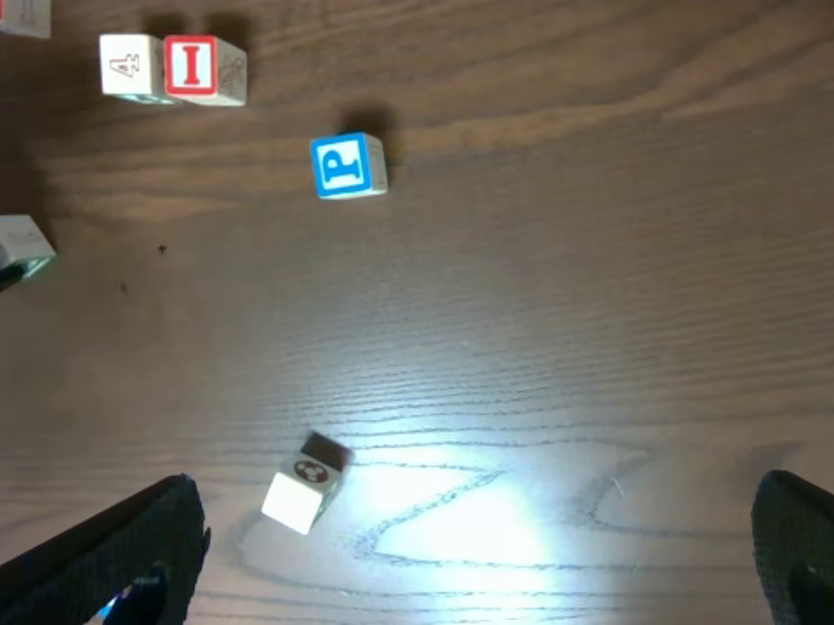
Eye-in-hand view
fingertip approach distance the cube @ (348, 155) (cm)	22.1
Wrist camera up/down from the gripper's centerline toward the cube @ (348, 155)	up
fingertip-to-cube @ (348, 155) lateral offset (cm; positive means right)	-6.3
